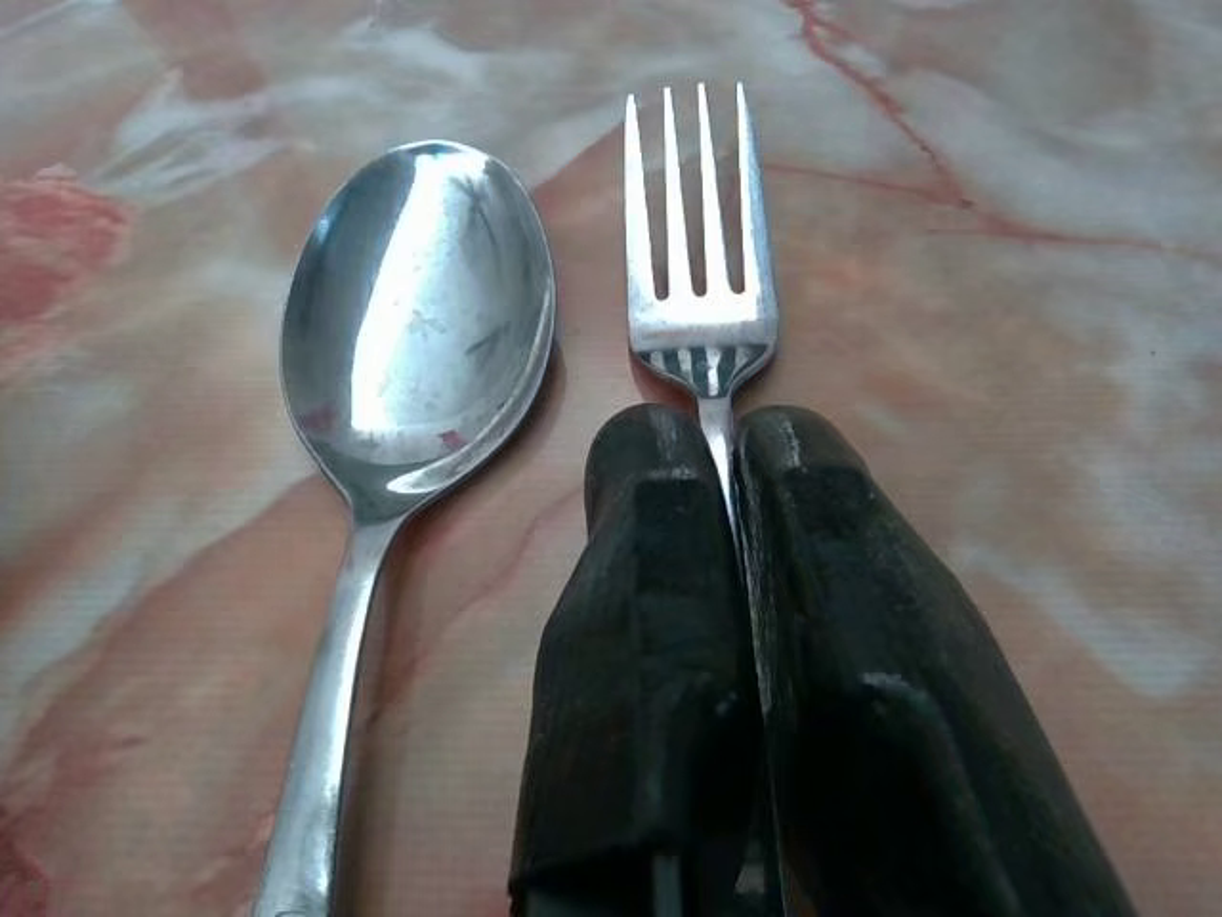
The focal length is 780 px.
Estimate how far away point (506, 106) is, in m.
0.169
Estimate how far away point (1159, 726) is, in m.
0.093
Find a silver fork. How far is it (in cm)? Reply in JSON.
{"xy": [711, 339], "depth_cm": 12.5}
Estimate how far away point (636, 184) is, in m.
0.146
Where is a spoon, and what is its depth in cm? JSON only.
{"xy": [422, 297], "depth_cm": 11.3}
